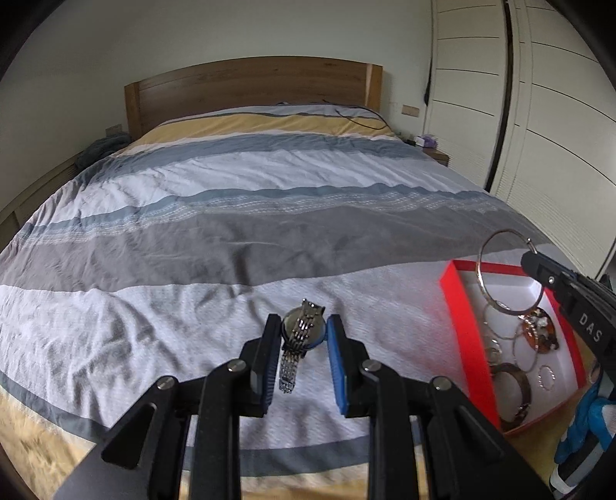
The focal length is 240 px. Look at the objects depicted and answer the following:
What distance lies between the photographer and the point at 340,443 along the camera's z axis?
137 millimetres

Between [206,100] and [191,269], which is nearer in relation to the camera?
[191,269]

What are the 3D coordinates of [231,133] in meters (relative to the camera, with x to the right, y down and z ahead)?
(-0.351, -0.605, 0.987)

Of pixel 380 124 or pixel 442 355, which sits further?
pixel 380 124

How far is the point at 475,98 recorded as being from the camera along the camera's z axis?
3.211 ft

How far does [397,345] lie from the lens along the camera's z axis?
20.4cm

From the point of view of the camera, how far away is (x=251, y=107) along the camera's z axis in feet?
3.71

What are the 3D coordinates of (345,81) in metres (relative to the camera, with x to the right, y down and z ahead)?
(0.286, -1.233, 1.287)

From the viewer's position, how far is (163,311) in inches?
8.77

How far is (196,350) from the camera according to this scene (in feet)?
0.63

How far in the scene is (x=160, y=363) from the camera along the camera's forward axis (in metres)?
0.17

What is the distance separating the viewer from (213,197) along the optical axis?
1.387 ft

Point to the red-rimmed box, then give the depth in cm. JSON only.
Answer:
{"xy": [464, 327], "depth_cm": 19.2}

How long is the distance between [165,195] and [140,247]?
19.1cm

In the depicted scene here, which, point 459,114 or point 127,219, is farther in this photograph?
point 459,114

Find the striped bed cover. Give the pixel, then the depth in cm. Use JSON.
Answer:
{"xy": [239, 215], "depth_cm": 36.7}

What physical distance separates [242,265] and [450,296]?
0.25 meters

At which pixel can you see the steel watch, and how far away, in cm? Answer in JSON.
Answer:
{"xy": [300, 327], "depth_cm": 11.2}

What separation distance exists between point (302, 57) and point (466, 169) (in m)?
1.35

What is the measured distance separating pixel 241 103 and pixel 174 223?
1364 mm
